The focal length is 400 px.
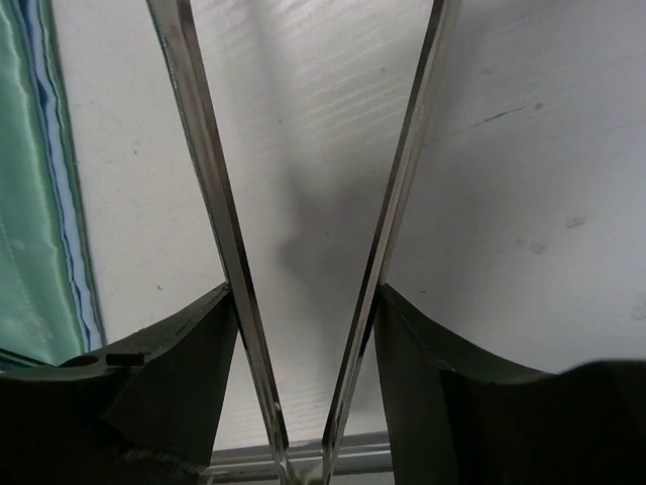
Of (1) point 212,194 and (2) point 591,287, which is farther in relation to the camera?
(2) point 591,287

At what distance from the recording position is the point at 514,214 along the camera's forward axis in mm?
147

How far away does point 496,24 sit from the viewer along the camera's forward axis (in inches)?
4.58

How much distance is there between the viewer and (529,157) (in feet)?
0.44

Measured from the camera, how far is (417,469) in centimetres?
8.5

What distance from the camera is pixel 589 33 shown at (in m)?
0.11

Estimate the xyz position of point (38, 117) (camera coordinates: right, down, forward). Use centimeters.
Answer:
(-11.3, -5.2, 15.5)

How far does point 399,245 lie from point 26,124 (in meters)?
0.16

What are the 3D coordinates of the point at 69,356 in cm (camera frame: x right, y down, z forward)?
(-15.3, 6.5, 23.5)

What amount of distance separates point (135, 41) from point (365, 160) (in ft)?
0.30

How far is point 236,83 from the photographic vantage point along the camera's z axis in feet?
0.45

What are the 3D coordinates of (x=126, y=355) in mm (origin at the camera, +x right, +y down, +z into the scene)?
(-40, 22, 79)

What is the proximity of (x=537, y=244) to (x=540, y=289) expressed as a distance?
22 millimetres

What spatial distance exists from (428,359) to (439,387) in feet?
0.04

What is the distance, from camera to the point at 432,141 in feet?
0.45

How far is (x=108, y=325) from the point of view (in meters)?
0.22

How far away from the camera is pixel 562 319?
168 mm

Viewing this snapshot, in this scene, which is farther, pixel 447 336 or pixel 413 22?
pixel 413 22

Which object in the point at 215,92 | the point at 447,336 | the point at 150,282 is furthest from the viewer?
the point at 150,282

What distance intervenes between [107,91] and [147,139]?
0.071ft

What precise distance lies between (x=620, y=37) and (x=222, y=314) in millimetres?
143

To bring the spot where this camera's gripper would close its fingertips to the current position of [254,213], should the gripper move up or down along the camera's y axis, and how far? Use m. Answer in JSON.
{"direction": "up", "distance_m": 0.031}

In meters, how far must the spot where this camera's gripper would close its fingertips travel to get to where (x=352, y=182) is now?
0.04

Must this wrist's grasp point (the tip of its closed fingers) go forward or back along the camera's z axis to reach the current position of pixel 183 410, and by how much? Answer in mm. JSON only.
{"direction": "back", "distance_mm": 59}

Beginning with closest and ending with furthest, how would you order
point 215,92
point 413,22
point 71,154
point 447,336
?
point 447,336 < point 413,22 < point 215,92 < point 71,154

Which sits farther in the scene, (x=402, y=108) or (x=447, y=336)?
(x=402, y=108)

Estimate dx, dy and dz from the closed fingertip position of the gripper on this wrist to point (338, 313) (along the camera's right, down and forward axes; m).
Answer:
(0.014, 0.014, 0.037)
